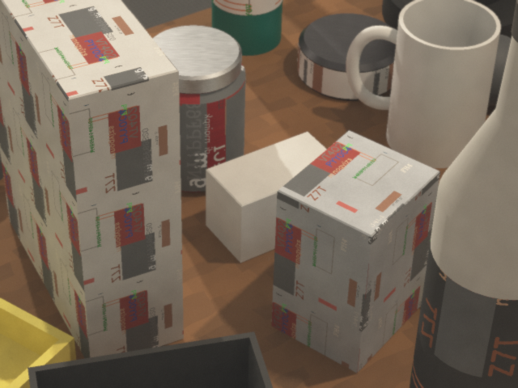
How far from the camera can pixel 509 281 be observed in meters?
0.650

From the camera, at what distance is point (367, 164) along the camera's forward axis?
0.796 m

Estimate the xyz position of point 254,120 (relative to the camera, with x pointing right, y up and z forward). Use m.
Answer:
(-0.004, 0.058, 1.024)

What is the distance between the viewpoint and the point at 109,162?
2.366ft

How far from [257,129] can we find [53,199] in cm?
27.1

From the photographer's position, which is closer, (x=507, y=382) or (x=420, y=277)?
(x=507, y=382)

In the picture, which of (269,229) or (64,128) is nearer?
(64,128)

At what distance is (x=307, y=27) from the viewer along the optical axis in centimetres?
106.6

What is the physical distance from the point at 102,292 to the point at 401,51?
1.000 ft

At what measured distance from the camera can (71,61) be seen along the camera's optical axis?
27.92 inches

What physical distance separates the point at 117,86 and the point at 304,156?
0.239 m

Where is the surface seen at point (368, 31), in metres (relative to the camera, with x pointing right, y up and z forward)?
(0.081, 0.120, 0.962)

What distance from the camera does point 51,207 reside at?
0.789m

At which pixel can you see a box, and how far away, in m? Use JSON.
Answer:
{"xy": [352, 248], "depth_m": 0.760}

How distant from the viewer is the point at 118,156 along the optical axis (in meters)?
0.721

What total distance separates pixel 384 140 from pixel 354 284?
0.254 metres

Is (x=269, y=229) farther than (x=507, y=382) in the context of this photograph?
Yes

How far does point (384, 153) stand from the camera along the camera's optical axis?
80.5cm
